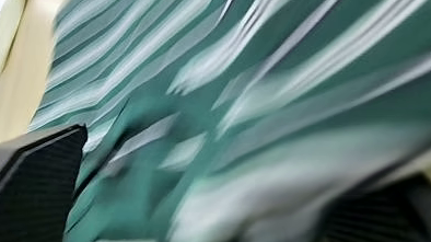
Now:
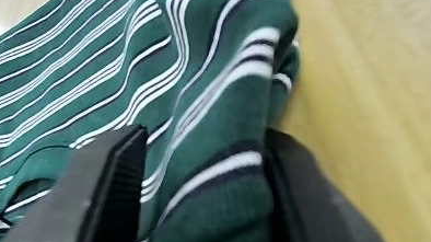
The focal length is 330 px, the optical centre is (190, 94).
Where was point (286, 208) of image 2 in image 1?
on the gripper
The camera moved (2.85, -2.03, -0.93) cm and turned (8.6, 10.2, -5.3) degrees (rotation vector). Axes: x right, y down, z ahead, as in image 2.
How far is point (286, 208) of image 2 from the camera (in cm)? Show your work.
Match in image 1: it moves with the camera, so can't triangulate
Estimated depth: about 6.0 cm
